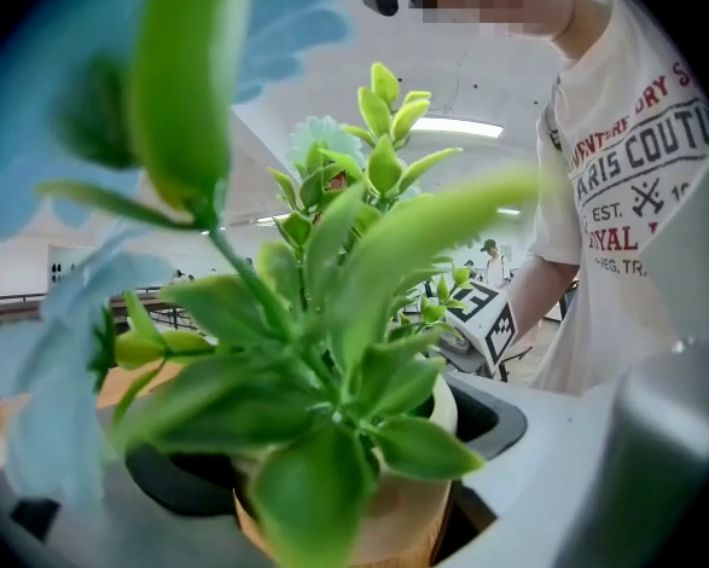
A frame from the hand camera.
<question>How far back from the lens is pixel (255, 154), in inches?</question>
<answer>~48.8 inches</answer>
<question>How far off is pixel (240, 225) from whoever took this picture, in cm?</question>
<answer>~476.4 centimetres</answer>
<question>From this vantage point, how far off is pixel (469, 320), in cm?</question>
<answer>~16.6 centimetres</answer>
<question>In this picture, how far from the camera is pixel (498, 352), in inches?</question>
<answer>~6.1 inches</answer>
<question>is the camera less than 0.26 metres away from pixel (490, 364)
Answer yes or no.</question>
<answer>yes</answer>
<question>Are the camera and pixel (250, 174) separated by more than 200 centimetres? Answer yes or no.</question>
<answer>yes</answer>
